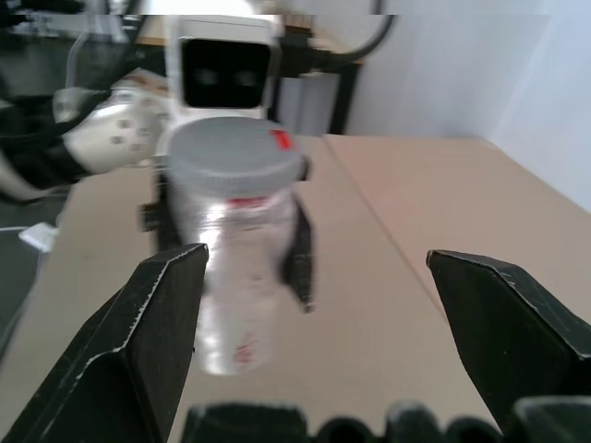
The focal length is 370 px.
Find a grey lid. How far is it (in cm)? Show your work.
Location: (224, 157)
Opposite edges: (168, 157), (301, 157)
Span in pixels = 301 − 168 = 133 px
Real span ≈ 4.6 cm
Depth = focal length × real span / span in pixels = 370 × 4.6 / 133 = 12.8 cm
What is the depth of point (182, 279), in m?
0.08
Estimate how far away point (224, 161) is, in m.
0.12
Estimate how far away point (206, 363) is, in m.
0.18
